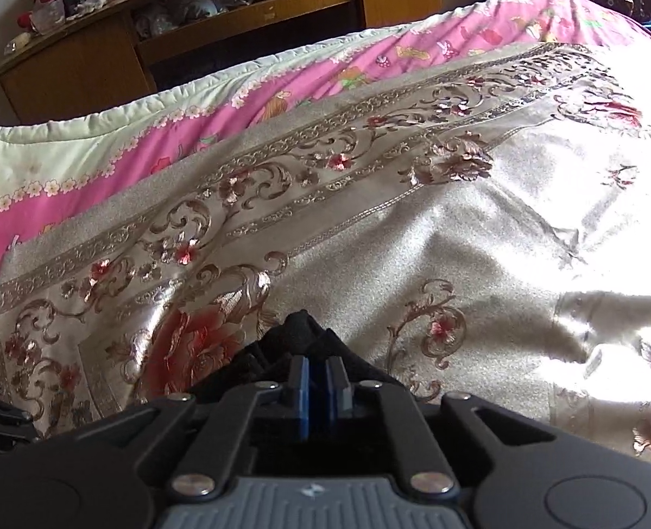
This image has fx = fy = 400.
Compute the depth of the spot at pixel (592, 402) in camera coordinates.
8.4 inches.

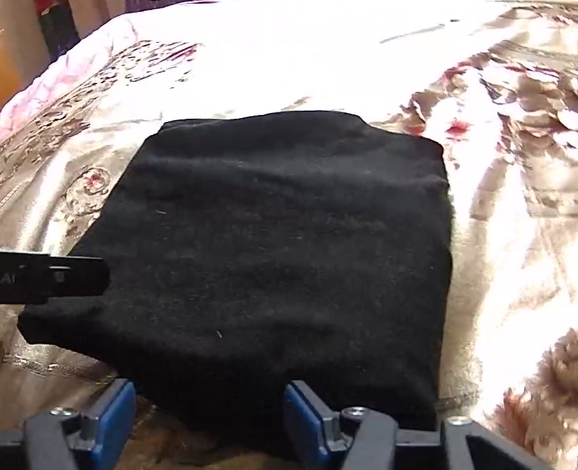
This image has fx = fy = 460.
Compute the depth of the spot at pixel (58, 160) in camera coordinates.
18.9 inches.

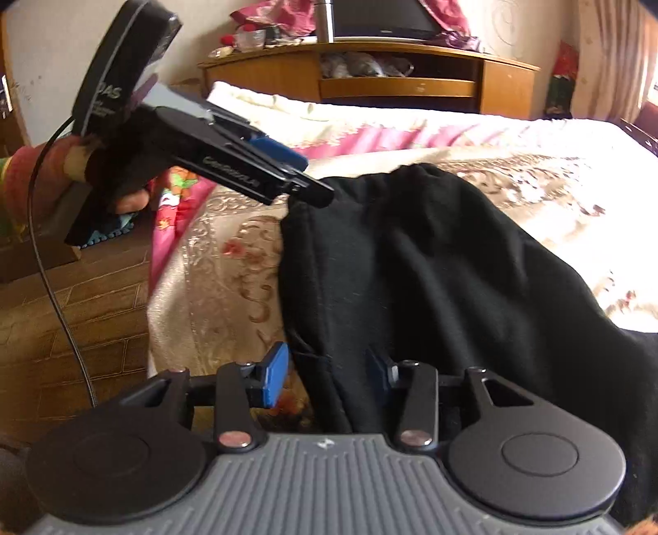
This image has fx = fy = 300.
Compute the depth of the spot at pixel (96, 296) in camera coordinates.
33.5 inches.

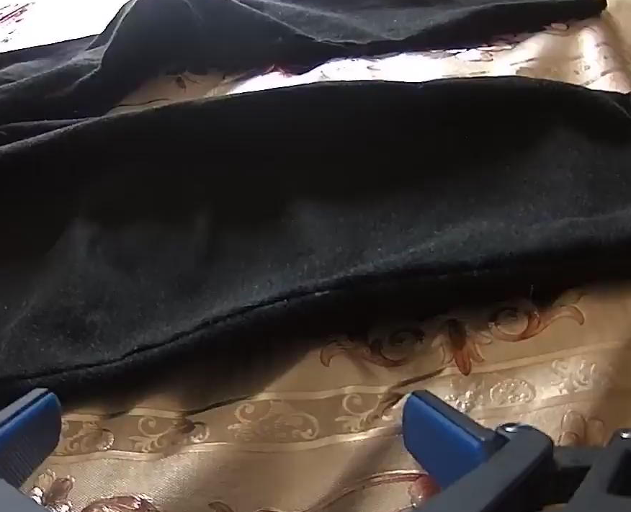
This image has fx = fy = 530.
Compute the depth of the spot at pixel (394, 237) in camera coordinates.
7.6 inches.

